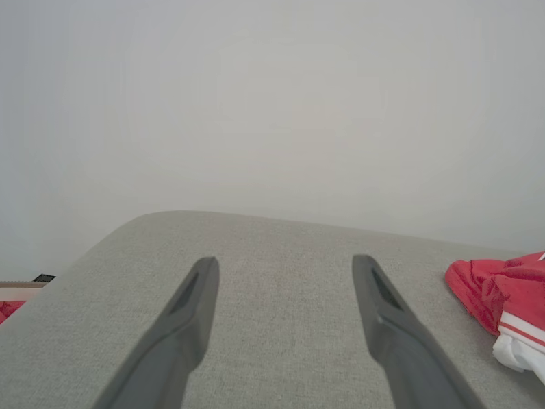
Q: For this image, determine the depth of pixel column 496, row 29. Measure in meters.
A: 0.535 m
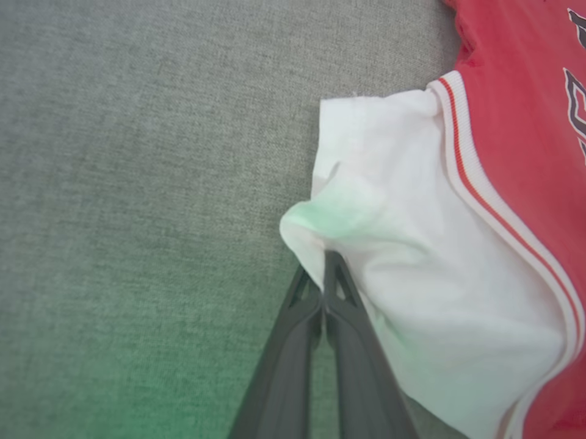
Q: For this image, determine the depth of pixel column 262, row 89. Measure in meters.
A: 0.112 m
